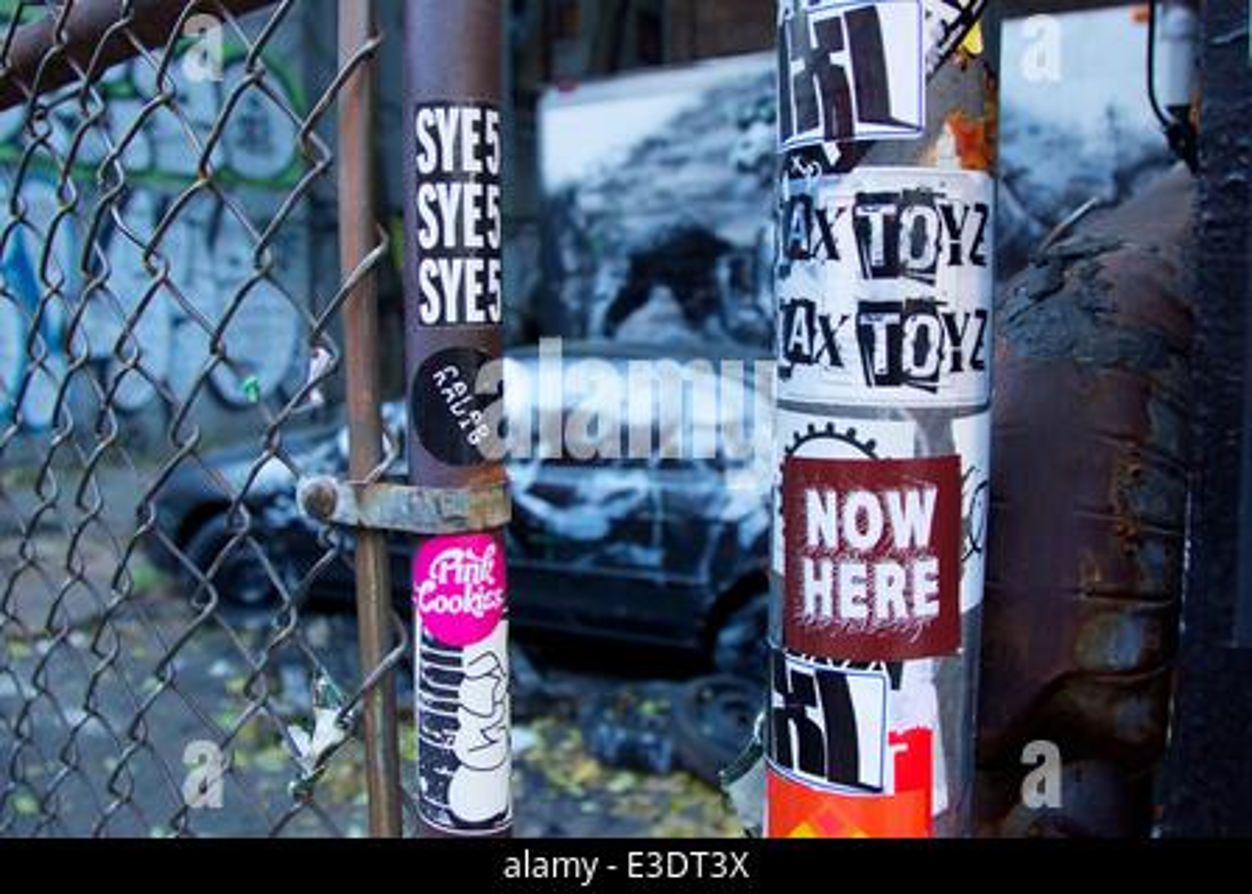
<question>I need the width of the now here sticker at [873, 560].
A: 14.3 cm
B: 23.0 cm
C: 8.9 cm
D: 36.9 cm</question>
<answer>C</answer>
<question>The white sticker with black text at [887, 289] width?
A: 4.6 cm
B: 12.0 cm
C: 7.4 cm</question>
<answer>B</answer>
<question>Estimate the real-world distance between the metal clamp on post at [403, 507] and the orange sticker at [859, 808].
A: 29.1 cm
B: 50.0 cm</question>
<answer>A</answer>
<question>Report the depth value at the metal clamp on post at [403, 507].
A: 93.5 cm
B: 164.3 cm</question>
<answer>A</answer>
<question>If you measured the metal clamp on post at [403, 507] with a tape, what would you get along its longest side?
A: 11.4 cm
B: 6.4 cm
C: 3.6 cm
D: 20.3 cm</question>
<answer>A</answer>
